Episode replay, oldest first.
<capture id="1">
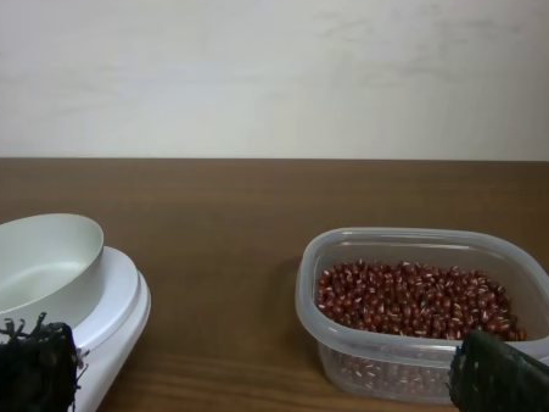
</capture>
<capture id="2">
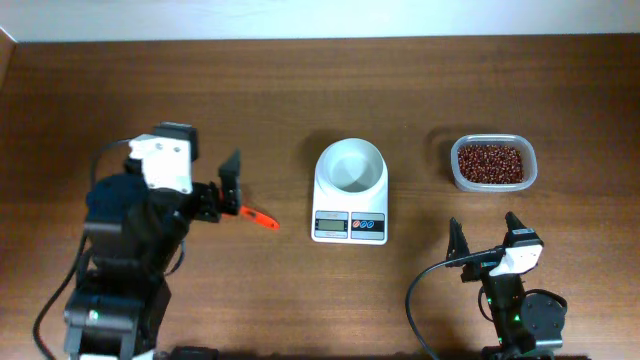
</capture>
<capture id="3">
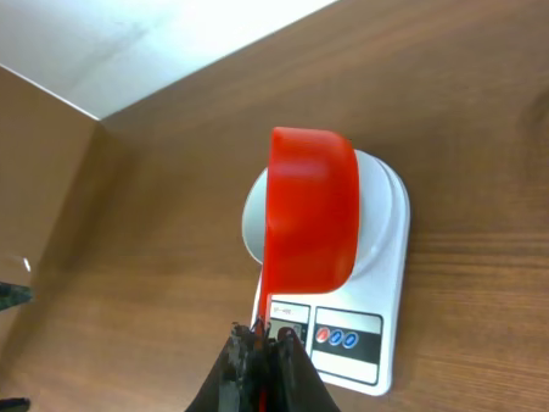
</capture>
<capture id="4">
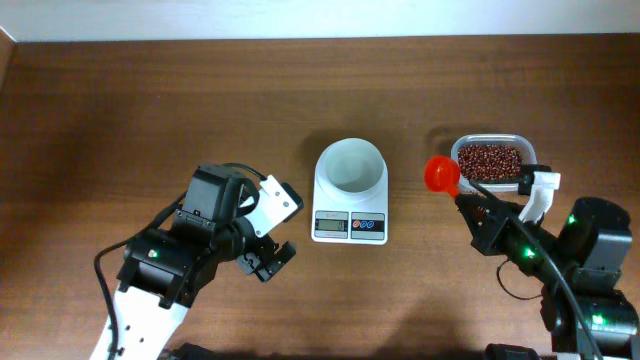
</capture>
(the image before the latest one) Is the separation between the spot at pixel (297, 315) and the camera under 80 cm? Yep.
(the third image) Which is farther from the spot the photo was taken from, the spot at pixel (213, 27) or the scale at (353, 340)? The spot at pixel (213, 27).
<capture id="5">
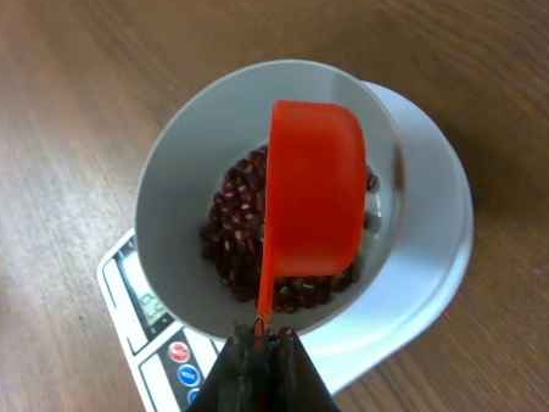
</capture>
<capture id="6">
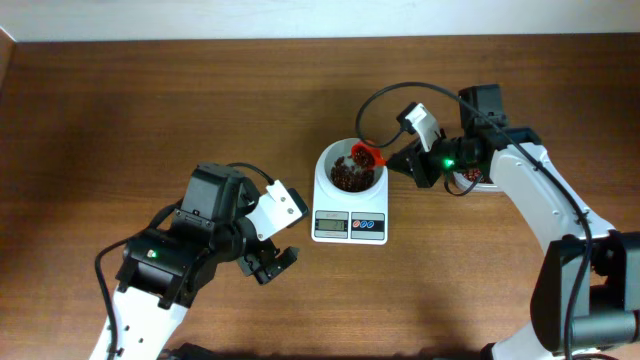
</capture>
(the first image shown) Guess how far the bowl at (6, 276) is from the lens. It's about 32.1 cm away.
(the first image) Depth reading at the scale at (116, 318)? 28.9 cm or so.
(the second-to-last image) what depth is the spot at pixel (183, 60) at Its depth is about 32.6 cm.
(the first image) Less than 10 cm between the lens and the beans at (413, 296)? Nope.
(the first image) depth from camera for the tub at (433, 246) I'd estimate 30.4 cm.
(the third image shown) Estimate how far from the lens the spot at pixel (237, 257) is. I'd say 49.7 cm.
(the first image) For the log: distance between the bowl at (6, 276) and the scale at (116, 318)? Just about 11.2 cm.
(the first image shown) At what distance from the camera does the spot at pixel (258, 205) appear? It's 50.5 cm away.
